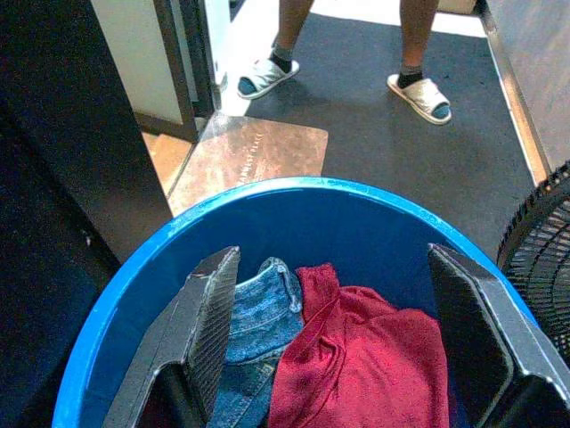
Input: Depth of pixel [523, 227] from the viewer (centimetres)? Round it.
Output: About 36 centimetres from the camera.
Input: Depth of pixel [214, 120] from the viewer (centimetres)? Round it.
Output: About 115 centimetres from the camera.
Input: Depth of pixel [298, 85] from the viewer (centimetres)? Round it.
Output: About 129 centimetres from the camera.
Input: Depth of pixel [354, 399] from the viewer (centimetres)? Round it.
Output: About 33 centimetres from the camera.
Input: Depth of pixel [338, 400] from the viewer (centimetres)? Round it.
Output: About 33 centimetres from the camera.
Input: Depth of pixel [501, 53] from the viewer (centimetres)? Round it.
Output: About 140 centimetres from the camera.
